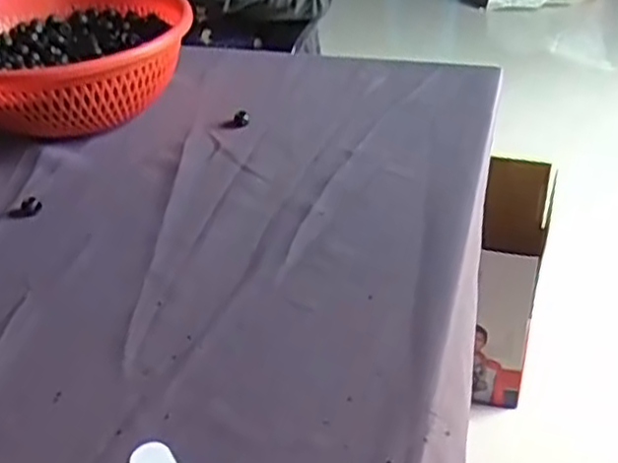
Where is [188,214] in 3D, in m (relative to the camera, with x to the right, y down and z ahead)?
(-0.096, -0.013, 0.609)

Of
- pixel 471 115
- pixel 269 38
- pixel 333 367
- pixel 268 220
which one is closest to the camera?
pixel 333 367

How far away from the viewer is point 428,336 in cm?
49.8

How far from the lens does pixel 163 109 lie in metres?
0.732

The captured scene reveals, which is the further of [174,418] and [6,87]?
[6,87]

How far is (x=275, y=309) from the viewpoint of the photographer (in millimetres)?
524

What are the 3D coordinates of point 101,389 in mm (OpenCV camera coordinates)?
(-130, 100, 473)

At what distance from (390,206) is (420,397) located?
0.201 metres

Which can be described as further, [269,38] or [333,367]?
[269,38]

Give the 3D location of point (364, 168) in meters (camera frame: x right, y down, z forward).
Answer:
(0.050, -0.055, 0.664)

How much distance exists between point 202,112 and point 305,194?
169mm

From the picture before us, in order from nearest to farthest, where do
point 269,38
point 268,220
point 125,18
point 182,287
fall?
point 182,287 → point 268,220 → point 125,18 → point 269,38

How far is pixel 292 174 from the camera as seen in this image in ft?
2.164

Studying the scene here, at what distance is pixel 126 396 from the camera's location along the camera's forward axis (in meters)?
0.463

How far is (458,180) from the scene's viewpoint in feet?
2.018

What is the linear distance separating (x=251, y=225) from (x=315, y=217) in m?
0.054

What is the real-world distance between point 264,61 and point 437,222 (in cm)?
32.5

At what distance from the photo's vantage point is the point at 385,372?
476 mm

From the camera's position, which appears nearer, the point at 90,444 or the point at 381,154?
the point at 90,444

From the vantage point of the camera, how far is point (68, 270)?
1.861 feet

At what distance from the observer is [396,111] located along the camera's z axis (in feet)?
2.360

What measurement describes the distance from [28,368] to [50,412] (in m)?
0.043

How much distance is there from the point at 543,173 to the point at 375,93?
0.457 meters
